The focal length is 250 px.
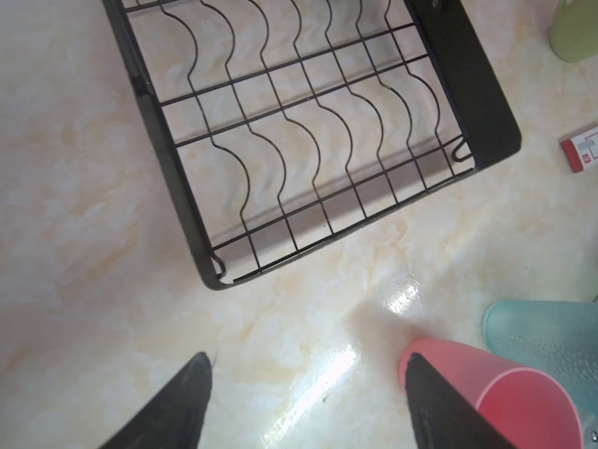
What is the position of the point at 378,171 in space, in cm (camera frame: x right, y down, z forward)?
(8.0, -5.0, 24.9)

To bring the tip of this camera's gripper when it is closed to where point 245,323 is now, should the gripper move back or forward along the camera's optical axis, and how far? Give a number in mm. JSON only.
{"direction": "forward", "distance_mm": 139}

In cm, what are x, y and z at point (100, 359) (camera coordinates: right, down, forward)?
(-16.7, 10.7, 21.7)

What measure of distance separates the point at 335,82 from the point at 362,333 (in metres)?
0.23

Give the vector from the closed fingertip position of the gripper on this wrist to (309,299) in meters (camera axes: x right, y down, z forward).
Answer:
(0.007, 0.018, 0.148)

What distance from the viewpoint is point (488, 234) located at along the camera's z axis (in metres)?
0.28

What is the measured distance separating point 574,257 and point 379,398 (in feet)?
0.92

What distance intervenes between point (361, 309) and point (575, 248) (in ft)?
0.90

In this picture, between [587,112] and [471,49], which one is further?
[587,112]

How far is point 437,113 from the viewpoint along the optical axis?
10.25 inches

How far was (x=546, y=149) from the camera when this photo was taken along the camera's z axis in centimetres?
29.9

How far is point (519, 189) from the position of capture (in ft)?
0.94

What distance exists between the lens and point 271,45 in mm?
239

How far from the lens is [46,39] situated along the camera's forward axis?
0.24 meters

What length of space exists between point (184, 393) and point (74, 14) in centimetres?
34.6

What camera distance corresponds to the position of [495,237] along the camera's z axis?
0.904ft

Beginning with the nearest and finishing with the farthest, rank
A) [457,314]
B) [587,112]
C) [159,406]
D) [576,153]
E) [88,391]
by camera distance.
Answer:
[159,406], [88,391], [457,314], [576,153], [587,112]

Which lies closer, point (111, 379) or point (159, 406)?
point (159, 406)

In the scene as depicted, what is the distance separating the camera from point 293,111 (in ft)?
0.78

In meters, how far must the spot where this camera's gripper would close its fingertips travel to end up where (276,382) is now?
0.16

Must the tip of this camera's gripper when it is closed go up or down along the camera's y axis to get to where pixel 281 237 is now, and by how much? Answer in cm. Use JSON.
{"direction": "up", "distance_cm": 3.9}

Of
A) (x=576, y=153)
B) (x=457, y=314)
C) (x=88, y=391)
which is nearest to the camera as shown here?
(x=88, y=391)

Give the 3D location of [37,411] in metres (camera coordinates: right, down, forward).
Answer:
(-0.209, 0.141, 0.208)

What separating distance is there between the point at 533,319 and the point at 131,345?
351 mm

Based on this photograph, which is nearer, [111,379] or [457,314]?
[111,379]

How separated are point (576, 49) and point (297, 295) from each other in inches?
17.41

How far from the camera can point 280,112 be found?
0.776ft
